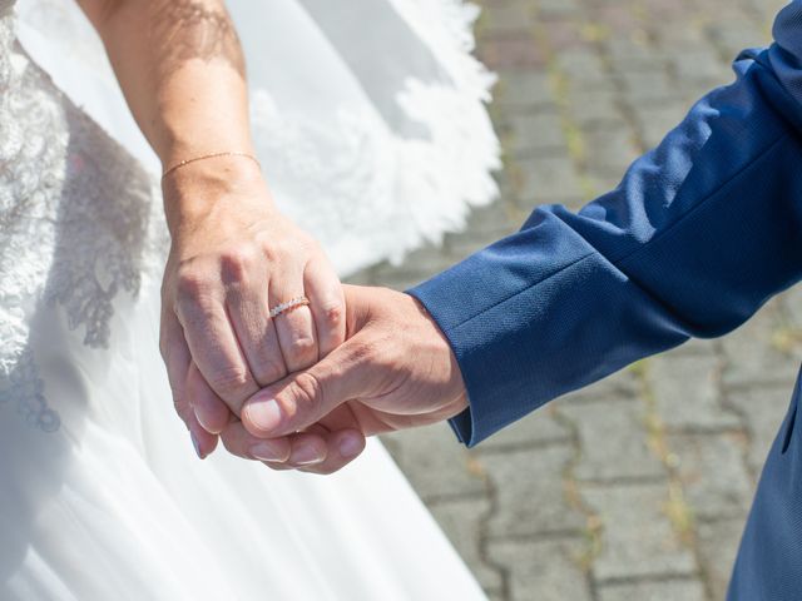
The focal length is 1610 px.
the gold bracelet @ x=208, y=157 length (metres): 0.056
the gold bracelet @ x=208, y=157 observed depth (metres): 0.952
